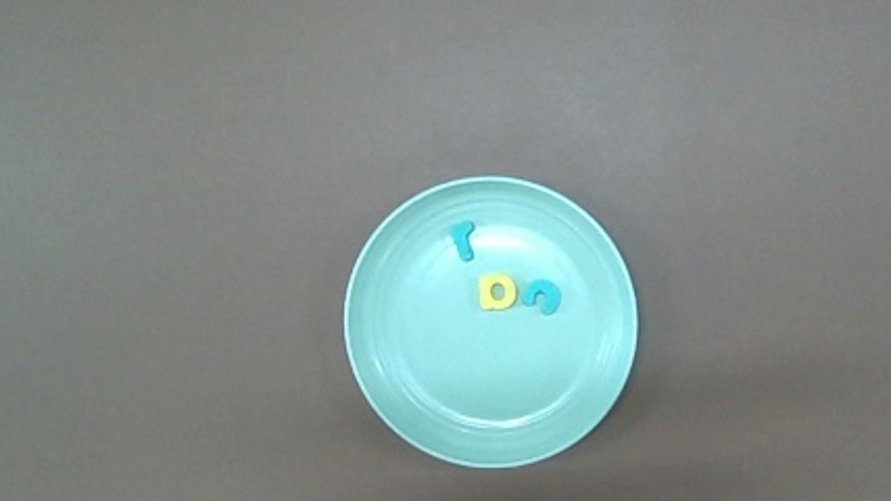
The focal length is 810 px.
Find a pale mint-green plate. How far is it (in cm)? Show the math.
Position in the image: (491, 389)
Opposite edges: (345, 322), (637, 322)
Size in the image = 637 - 345 = 292 px
Actual size ≈ 19.8 cm
Distance = focal length * actual size / size in the image = 810 * 19.8 / 292 = 54.9 cm
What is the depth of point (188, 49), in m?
0.553
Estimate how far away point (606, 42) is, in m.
0.545
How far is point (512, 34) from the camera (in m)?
0.546
